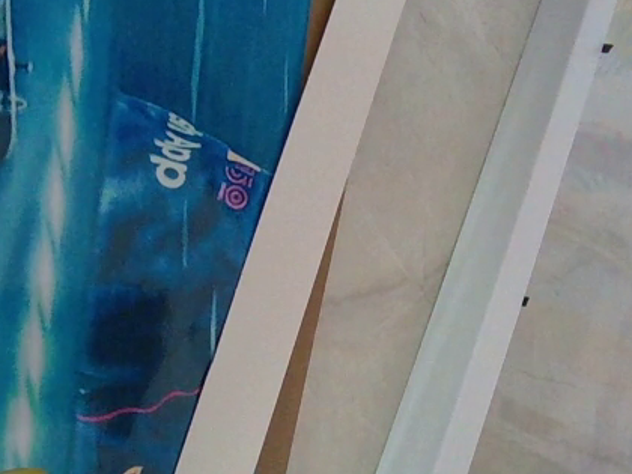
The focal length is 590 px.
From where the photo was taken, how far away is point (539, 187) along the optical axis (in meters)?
0.238

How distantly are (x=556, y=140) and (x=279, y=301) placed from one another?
5.52 inches

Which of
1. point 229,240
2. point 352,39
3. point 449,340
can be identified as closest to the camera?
point 229,240

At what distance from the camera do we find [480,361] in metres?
0.222

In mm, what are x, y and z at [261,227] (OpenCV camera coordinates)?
(-16, -2, 175)

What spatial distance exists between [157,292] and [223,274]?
20mm

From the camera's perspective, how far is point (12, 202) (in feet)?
0.449

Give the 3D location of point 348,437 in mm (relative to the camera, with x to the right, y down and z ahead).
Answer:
(11, 70, 201)

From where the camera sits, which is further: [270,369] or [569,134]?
[569,134]

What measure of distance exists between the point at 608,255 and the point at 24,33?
285 millimetres

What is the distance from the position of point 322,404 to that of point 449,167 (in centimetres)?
10.2

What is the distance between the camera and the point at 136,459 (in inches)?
6.06

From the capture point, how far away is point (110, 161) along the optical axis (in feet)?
0.491

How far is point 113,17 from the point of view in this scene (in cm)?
15.0

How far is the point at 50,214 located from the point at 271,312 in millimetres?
67

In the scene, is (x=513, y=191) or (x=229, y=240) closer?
(x=229, y=240)

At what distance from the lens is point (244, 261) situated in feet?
0.566

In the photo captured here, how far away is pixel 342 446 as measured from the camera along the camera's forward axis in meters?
0.200

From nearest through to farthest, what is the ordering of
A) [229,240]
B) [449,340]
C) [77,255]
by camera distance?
[77,255] → [229,240] → [449,340]

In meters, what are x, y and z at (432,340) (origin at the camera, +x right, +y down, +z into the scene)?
(0.045, 0.040, 0.226)

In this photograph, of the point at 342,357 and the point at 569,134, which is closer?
the point at 342,357

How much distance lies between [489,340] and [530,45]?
13.0 centimetres

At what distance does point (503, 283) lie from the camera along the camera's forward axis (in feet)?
0.748
